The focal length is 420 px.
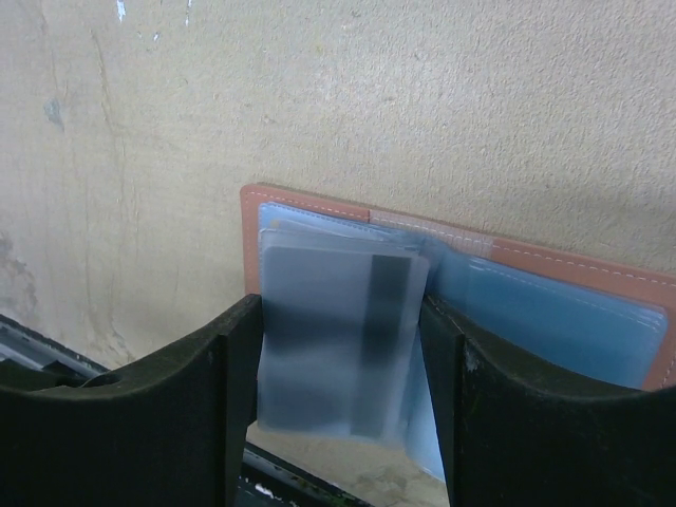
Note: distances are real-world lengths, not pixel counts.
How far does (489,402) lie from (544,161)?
75 mm

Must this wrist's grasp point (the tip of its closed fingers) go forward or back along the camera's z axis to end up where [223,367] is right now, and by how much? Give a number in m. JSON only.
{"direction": "back", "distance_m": 0.051}

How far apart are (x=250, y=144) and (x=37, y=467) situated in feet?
0.462

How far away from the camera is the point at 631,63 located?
0.334 ft

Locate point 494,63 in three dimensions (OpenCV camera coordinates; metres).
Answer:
(0.042, -0.055, 0.116)

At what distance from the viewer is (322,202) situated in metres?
0.160

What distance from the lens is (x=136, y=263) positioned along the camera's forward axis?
23.7cm

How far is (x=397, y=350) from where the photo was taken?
5.89 inches

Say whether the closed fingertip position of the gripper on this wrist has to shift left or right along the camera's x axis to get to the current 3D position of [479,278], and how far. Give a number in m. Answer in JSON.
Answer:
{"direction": "right", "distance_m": 0.044}

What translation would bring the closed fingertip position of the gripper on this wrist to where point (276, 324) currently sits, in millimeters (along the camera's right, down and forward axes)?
(-23, 8, -1)

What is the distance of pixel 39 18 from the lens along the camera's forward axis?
20.4 centimetres

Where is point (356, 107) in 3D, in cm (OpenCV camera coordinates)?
(0.4, -5.2, 14.0)

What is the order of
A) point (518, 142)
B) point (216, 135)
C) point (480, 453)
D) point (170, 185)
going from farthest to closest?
point (170, 185), point (216, 135), point (518, 142), point (480, 453)

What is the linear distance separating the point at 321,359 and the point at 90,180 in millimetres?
175

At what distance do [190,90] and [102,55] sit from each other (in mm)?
57

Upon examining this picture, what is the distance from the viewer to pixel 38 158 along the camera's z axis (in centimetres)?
25.0

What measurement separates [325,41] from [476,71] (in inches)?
2.03

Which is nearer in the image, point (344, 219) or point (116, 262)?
point (344, 219)

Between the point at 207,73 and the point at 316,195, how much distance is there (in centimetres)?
6.7

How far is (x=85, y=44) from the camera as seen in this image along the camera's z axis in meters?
0.195

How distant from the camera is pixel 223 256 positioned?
0.199 m

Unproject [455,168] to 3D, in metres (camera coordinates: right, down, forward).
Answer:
(0.035, -0.029, 0.132)

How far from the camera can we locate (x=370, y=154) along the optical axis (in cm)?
14.4

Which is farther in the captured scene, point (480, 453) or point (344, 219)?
point (344, 219)

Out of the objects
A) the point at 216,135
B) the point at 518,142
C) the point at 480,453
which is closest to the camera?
the point at 480,453

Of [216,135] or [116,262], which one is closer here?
[216,135]

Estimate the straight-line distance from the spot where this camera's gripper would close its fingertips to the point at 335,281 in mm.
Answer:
14
